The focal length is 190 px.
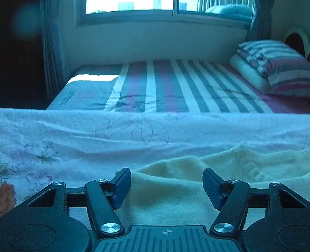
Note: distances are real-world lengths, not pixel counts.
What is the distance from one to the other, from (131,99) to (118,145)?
0.790 meters

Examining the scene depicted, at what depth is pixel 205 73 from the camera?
1395 mm

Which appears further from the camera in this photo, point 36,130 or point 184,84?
point 184,84

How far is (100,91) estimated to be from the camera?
1.104m

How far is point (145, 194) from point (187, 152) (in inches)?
2.99

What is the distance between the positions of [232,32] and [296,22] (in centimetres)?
72.5

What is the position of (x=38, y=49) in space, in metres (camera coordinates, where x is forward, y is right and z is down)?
(1.474, -1.098, -0.708)

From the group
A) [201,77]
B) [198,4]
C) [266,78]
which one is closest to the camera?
[266,78]

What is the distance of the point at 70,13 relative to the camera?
1.362 meters

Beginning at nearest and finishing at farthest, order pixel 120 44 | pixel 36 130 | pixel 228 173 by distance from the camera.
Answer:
pixel 228 173 < pixel 36 130 < pixel 120 44

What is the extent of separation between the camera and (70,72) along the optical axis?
161.7cm

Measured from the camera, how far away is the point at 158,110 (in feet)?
2.919

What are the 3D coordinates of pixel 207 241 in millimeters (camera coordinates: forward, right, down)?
(54, 17, 38)

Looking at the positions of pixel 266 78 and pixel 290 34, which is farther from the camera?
pixel 290 34

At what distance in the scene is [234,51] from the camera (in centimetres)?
163.5

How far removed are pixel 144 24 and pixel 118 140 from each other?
5.105 feet

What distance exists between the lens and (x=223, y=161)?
0.192 m

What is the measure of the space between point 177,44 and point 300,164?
1625 mm

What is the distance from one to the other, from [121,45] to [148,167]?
160.9 cm

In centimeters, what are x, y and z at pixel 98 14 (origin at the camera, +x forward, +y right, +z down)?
(144.8, -51.4, -97.9)

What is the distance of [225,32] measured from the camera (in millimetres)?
1552

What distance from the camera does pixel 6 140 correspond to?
21.8 cm

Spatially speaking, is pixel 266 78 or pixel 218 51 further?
pixel 218 51
